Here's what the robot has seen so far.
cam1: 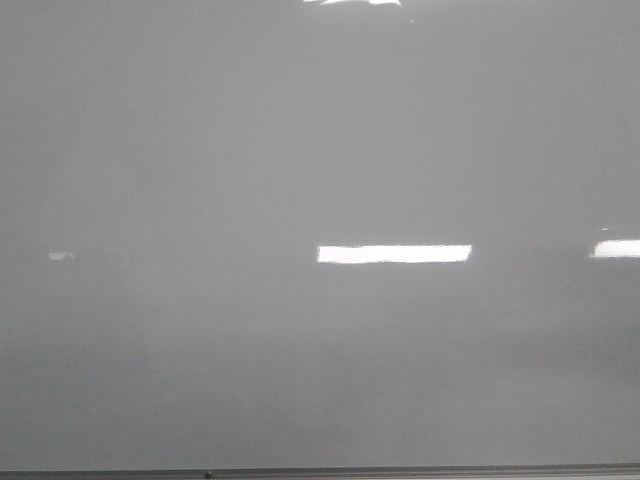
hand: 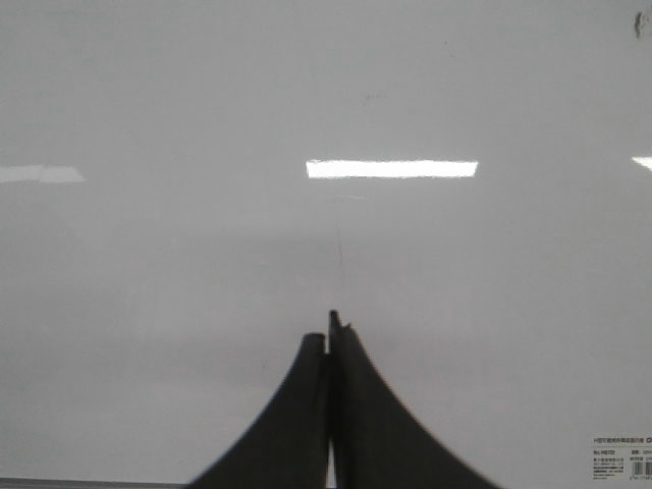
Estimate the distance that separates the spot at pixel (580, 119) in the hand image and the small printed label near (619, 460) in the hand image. About 21.1 centimeters.
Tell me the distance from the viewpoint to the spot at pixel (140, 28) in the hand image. About 30.8 centimeters.
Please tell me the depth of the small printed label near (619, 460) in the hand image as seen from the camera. About 31.2 centimeters.
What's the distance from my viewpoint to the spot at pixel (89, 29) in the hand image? About 31.0 centimeters.
